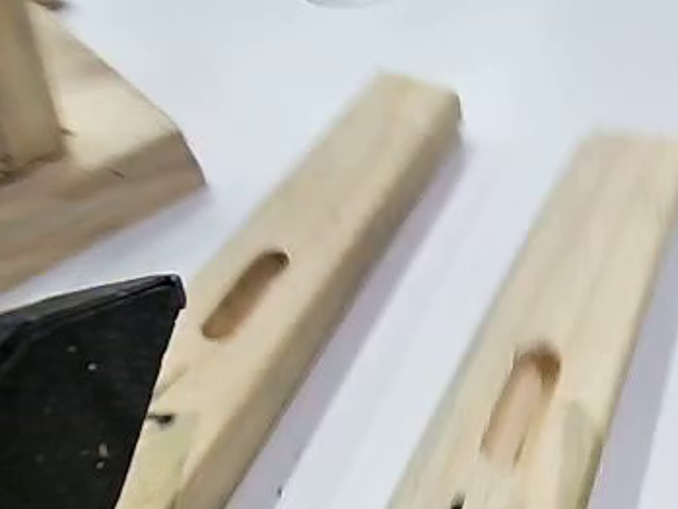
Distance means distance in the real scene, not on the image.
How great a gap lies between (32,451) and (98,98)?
0.700 feet

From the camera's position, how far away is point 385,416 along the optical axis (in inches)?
6.50

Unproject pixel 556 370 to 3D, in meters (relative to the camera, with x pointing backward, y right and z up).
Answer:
(-0.143, 0.055, -0.029)

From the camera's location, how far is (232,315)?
17.9 cm

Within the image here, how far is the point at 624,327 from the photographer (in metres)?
0.146

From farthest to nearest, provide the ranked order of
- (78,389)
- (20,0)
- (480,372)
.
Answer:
(20,0)
(480,372)
(78,389)

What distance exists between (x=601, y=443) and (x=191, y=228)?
0.162 m

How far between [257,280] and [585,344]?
0.098 m

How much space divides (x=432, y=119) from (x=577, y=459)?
0.453 ft

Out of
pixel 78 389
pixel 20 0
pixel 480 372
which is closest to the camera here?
pixel 78 389

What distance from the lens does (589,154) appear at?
19.9 cm

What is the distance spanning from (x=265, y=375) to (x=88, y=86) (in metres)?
0.167

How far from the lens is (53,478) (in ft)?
0.239

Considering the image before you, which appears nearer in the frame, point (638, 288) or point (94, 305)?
point (94, 305)

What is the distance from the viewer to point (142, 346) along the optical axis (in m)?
0.095

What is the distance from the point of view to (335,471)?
0.157m

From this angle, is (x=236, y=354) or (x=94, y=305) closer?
(x=94, y=305)

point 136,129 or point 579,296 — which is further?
point 136,129

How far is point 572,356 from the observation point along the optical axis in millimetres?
144

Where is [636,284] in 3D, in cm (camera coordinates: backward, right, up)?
(-15.5, 8.3, -0.8)

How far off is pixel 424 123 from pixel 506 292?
0.275 feet

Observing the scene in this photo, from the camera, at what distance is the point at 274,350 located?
163 mm

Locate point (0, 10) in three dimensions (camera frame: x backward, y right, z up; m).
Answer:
(-0.197, -0.102, 0.074)
